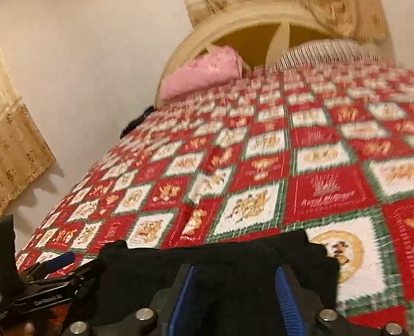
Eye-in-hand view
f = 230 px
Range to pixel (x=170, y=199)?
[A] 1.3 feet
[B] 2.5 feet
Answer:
A
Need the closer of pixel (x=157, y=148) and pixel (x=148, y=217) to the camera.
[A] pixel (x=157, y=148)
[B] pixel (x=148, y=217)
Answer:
B
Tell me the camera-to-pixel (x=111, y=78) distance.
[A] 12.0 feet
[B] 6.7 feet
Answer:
B
